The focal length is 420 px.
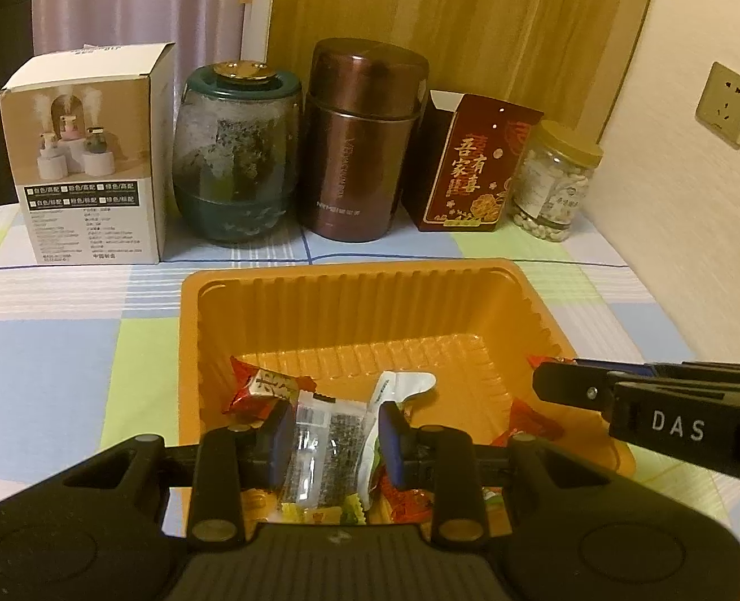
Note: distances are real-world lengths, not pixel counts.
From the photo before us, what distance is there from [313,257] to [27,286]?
0.934 feet

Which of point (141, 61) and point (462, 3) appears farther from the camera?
point (462, 3)

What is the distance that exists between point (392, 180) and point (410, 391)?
8.83 inches

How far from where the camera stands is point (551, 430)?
0.907 ft

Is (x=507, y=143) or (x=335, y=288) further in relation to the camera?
(x=507, y=143)

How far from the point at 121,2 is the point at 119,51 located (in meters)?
0.965

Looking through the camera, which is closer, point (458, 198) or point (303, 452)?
point (303, 452)

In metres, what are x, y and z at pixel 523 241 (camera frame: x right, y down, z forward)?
(0.196, -0.076, 0.513)

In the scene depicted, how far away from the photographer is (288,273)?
0.960 ft

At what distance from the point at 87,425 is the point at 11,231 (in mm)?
280

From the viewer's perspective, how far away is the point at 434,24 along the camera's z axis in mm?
388

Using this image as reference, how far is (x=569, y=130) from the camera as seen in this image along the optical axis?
49.1cm

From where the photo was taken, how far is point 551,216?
1.648 feet

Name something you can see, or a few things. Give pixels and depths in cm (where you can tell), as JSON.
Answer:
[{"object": "white wrapper", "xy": [402, 388], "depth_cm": 28.4}, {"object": "orange plastic tray", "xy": [366, 312], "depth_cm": 32.5}, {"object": "green glass jar", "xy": [237, 159]}, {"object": "white product box", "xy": [93, 165], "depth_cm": 27.0}, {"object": "red gift box", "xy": [473, 168], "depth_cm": 42.8}, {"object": "red wrapped candy", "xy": [271, 391]}]

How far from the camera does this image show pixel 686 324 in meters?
0.449

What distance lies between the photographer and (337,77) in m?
0.331

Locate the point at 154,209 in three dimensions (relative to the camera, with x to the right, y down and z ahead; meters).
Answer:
(-0.181, -0.078, 0.319)

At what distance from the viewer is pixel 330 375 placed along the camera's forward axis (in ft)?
1.030
